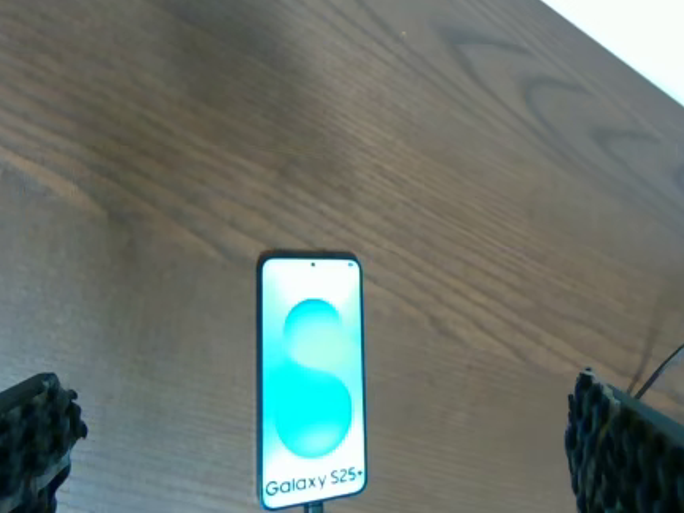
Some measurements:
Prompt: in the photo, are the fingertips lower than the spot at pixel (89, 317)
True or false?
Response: True

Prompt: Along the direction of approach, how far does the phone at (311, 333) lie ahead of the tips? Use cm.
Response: 20.4 centimetres

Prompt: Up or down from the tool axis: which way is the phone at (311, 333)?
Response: Down

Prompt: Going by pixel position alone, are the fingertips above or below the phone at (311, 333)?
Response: Below

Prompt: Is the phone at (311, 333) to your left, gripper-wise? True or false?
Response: True

